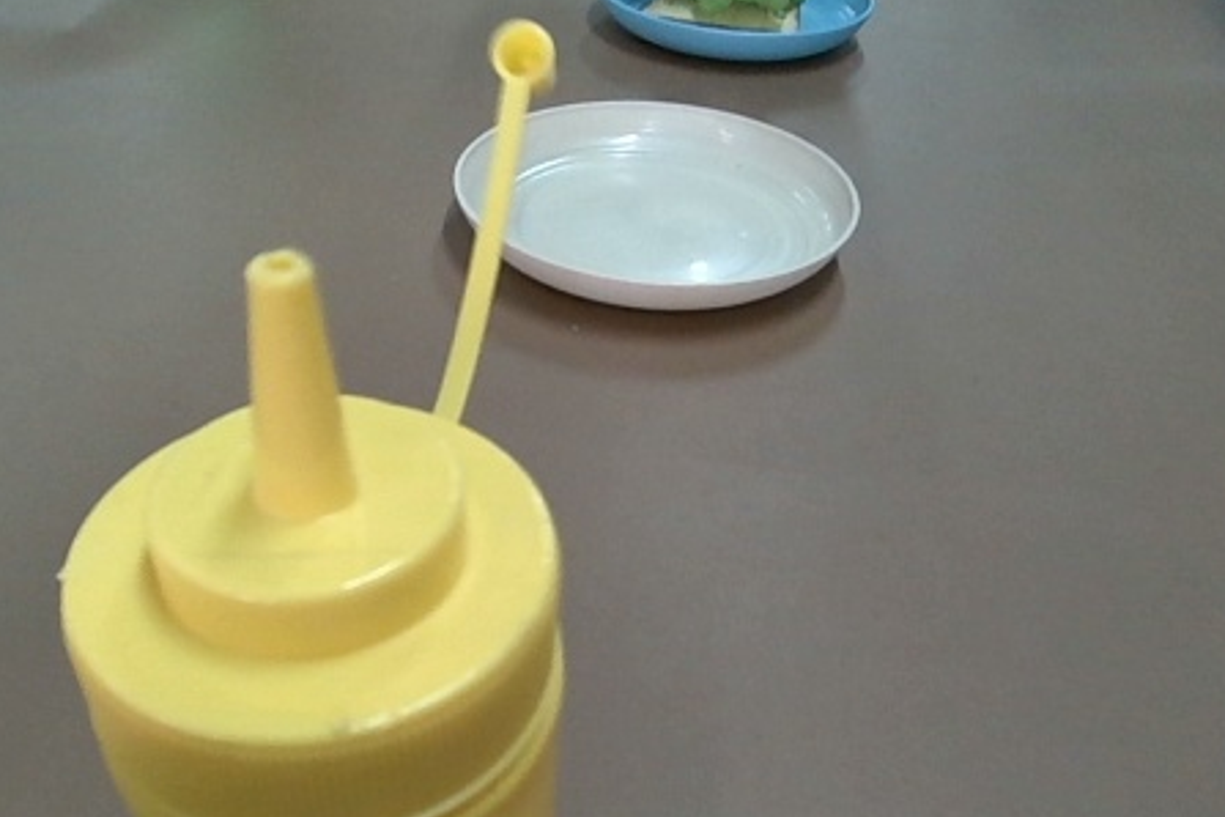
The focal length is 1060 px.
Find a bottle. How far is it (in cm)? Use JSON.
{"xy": [338, 766], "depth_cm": 11.5}
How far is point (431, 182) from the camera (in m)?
0.564
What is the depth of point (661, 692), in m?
0.321
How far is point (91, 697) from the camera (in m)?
0.121
